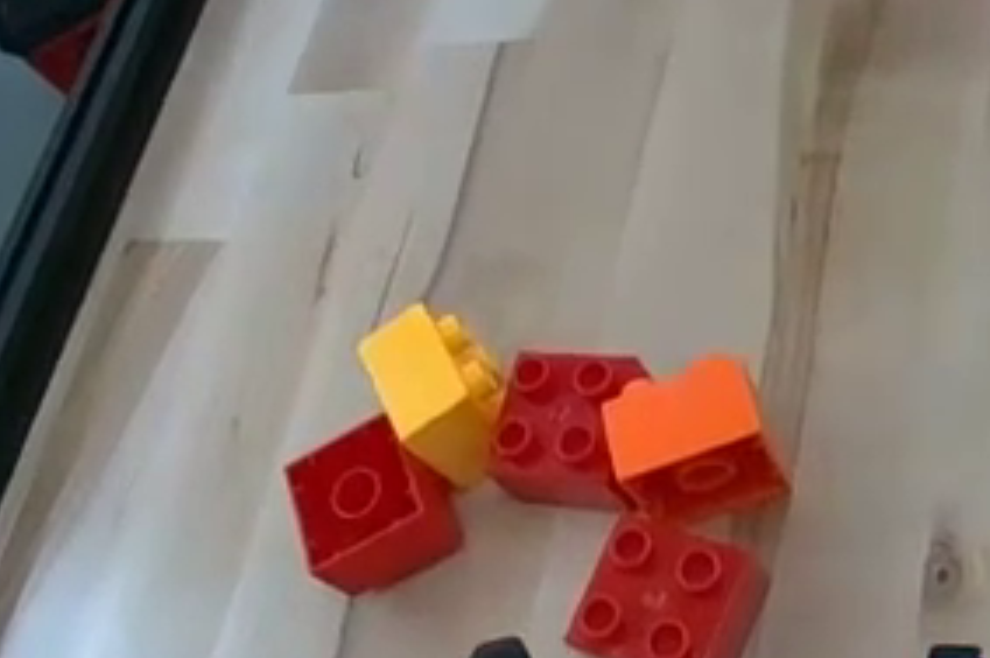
Seen from the camera, the yellow cube lies at a depth of 10.4 in.
The yellow cube is approximately 1.0 in in width.
The length of the yellow cube is about 1.7 in.
